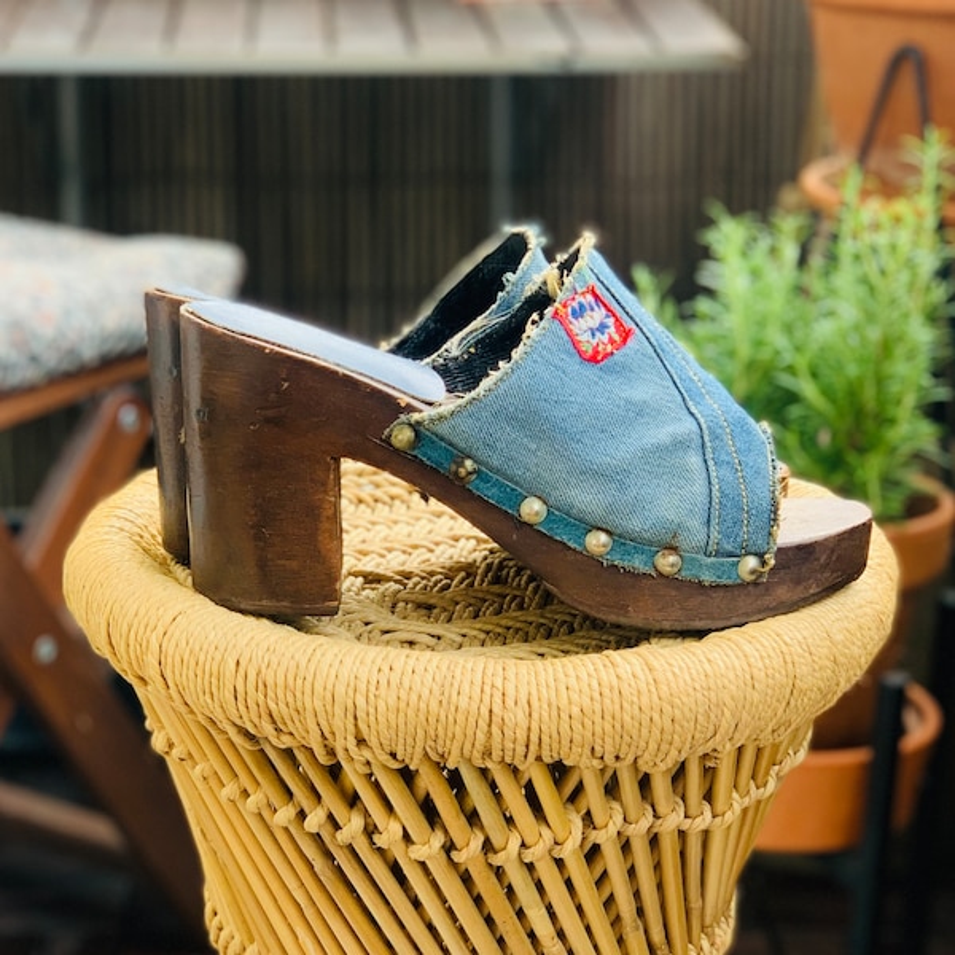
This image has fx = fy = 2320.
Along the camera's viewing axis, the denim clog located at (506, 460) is 79.5 cm out.
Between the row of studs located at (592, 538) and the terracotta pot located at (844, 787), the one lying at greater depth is the terracotta pot.
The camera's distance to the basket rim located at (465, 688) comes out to 74.9 cm.
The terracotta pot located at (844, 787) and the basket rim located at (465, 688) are 53.0 cm apart.
